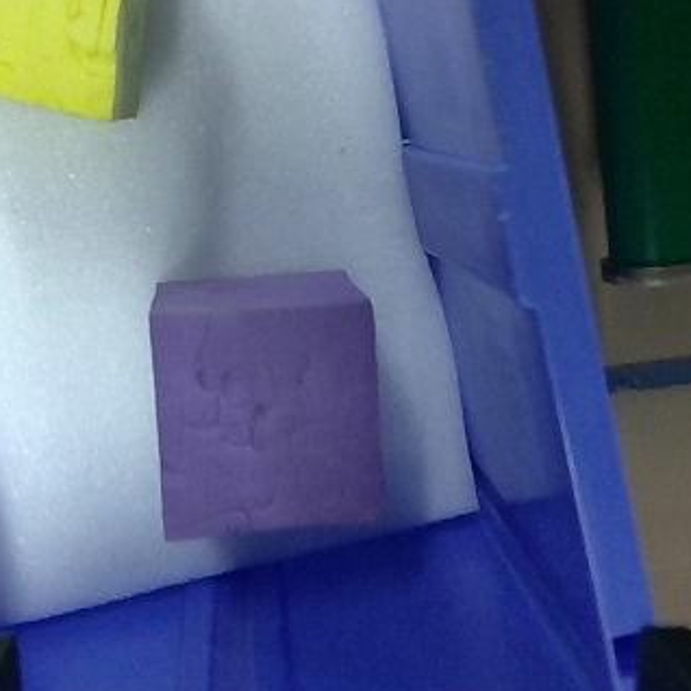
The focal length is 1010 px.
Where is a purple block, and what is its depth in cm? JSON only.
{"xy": [264, 359], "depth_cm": 25.8}
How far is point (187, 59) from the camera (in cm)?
30.7
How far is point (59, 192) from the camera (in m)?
0.313
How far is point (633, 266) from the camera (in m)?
0.282
